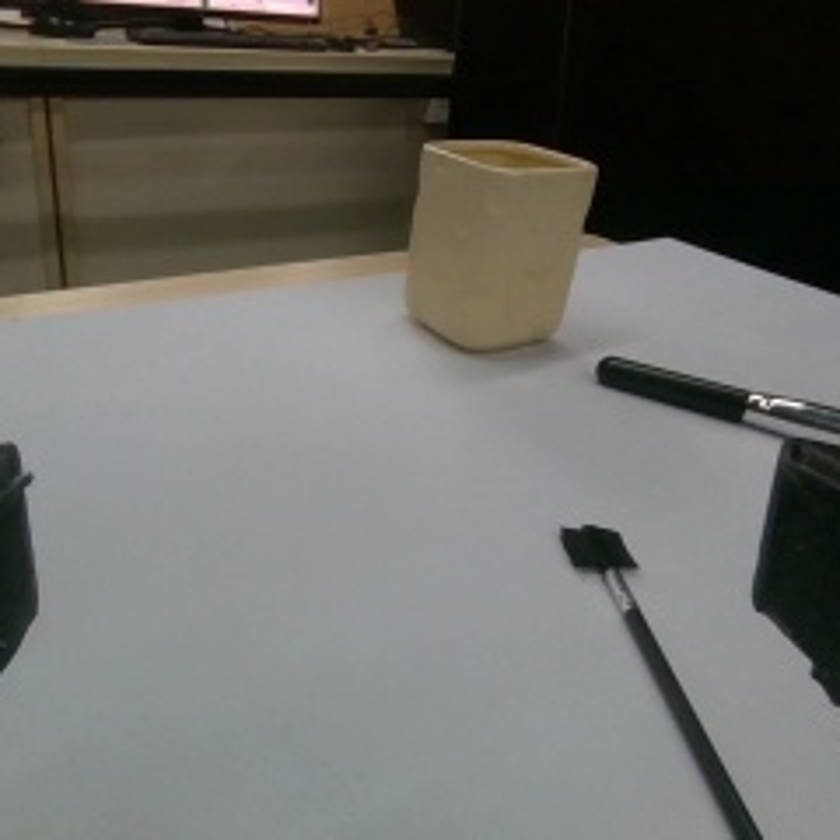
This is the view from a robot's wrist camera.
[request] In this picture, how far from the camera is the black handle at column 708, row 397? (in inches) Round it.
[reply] Around 16 in.
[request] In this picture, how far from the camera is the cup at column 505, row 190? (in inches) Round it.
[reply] Around 16 in.
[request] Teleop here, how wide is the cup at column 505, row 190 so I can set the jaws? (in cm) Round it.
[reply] Around 10 cm.
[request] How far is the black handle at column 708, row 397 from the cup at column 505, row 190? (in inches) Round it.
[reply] Around 6 in.
